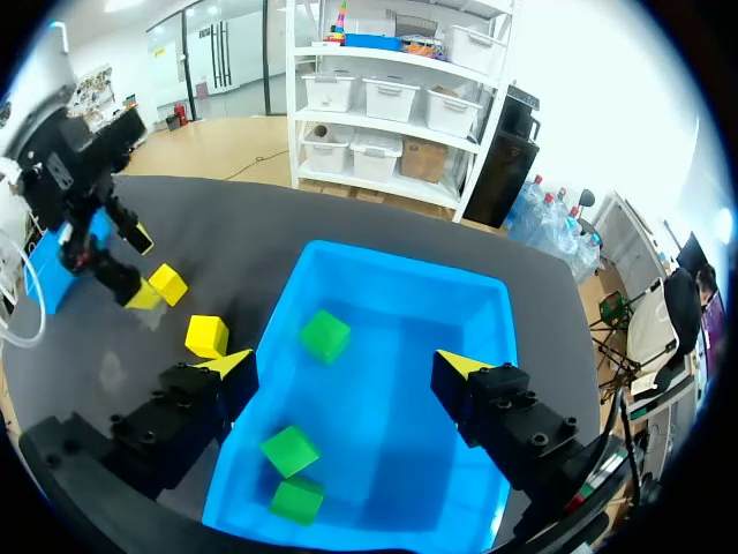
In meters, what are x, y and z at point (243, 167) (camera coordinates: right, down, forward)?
(-0.894, -0.824, 1.715)

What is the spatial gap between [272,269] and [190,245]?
5.24 inches

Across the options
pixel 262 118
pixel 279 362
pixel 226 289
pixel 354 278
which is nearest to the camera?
pixel 279 362

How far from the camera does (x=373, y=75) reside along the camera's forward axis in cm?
124.2

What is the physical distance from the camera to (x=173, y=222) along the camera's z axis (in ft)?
0.983

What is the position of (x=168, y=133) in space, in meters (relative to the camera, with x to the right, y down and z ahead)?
(-2.841, -2.091, 2.482)

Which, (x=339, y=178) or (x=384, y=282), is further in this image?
(x=339, y=178)

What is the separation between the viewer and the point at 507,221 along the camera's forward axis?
4.620ft

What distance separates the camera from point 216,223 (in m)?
0.301

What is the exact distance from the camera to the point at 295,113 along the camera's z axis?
114.5cm

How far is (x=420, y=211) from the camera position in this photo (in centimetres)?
147.5

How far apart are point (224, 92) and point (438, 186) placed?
3.302 metres

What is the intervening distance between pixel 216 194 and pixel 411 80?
1524mm

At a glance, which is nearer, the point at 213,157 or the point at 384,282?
the point at 384,282

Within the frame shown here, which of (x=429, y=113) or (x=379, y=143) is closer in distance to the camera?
(x=429, y=113)

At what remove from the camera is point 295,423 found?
0.527 ft

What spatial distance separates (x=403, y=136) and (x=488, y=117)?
55.9 centimetres

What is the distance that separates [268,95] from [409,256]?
132.47 inches

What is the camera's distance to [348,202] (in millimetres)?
344

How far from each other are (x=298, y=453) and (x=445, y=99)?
53.35 inches

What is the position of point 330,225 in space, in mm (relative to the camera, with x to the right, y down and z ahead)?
(-31, -56, 309)

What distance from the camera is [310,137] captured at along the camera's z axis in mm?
1274

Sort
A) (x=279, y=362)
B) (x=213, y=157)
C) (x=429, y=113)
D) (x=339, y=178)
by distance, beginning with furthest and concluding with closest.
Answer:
(x=213, y=157) > (x=339, y=178) > (x=429, y=113) > (x=279, y=362)
